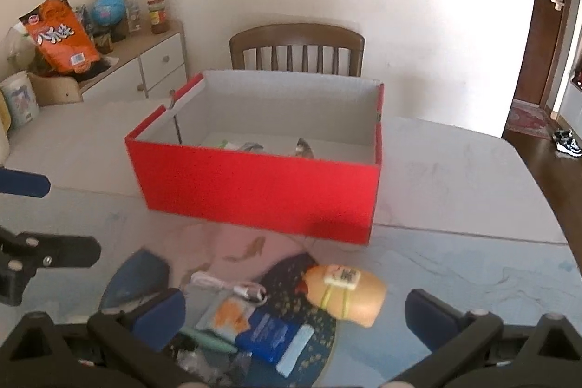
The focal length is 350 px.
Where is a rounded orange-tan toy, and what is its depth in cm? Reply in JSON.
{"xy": [349, 292], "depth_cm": 28.1}
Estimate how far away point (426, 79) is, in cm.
113.0
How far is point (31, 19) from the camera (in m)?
0.567
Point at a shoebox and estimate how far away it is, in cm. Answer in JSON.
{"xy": [187, 173], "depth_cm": 35.6}
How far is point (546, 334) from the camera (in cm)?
6.7
